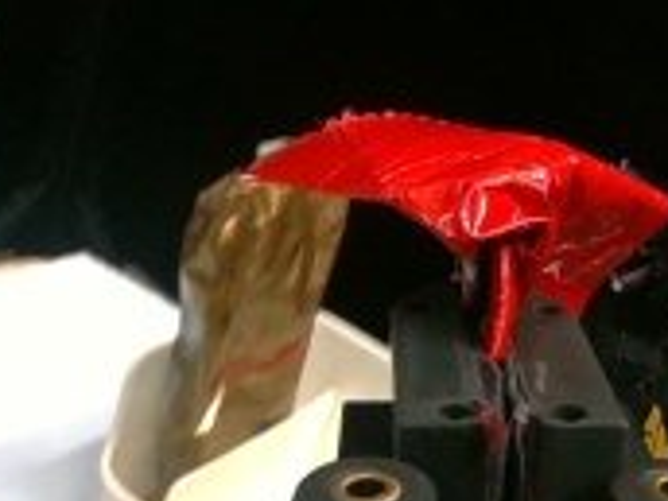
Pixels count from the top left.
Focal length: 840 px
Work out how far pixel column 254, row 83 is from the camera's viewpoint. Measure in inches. Pixel column 254, row 83 sits about 47.0 in away.
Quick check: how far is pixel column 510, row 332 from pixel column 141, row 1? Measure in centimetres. It's about 127.7 cm.
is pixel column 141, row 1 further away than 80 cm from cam Yes
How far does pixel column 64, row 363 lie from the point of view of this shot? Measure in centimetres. About 46.9 cm from the camera.
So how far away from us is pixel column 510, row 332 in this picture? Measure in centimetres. The camera is 9.3 cm from pixel column 510, row 332.
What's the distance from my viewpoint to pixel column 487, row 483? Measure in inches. I'd say 3.1 in.
